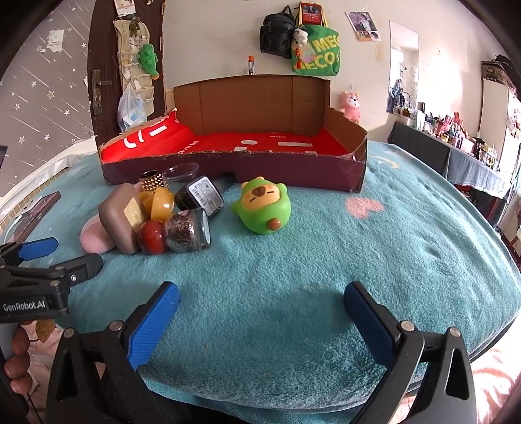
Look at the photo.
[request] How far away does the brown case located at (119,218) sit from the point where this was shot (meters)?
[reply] 0.116 meters.
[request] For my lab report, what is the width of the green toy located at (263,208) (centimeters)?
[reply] 4.1 centimeters.
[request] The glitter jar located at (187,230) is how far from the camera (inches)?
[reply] 5.0 inches.
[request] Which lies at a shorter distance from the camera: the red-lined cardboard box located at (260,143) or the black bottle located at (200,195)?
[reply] The black bottle.
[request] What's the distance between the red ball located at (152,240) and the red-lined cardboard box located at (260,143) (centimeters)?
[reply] 29.6 centimeters.
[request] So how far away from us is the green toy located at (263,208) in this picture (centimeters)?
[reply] 14.0 centimeters.
